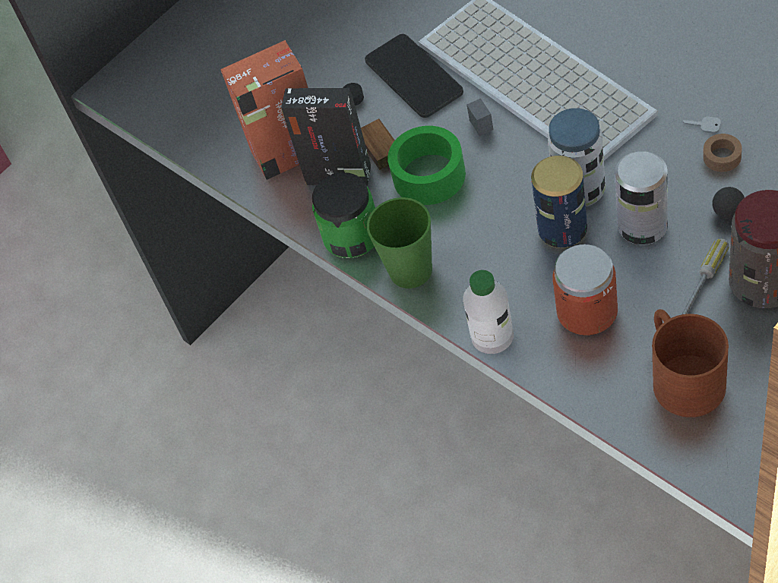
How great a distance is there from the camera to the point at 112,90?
7.498 ft

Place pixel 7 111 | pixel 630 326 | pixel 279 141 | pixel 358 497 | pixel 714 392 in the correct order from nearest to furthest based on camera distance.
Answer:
1. pixel 714 392
2. pixel 630 326
3. pixel 279 141
4. pixel 358 497
5. pixel 7 111

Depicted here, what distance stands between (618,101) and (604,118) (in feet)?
0.121

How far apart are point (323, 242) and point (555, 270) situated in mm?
366

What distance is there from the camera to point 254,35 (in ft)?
7.557

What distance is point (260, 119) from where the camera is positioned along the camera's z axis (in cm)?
204.1

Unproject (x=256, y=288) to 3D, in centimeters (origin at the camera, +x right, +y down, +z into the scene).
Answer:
(-26.0, -0.5, 292.7)

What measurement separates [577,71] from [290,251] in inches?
38.51

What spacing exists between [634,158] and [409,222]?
304 mm

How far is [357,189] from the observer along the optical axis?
77.87 inches

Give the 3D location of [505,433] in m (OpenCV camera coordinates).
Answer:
(0.208, 0.254, 2.661)

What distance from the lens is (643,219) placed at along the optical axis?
1.922 metres

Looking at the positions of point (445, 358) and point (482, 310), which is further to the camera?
point (445, 358)

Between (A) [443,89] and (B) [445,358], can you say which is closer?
(A) [443,89]

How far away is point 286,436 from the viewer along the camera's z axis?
107.46 inches

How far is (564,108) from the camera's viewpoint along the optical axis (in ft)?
6.908

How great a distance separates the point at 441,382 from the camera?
2742 mm
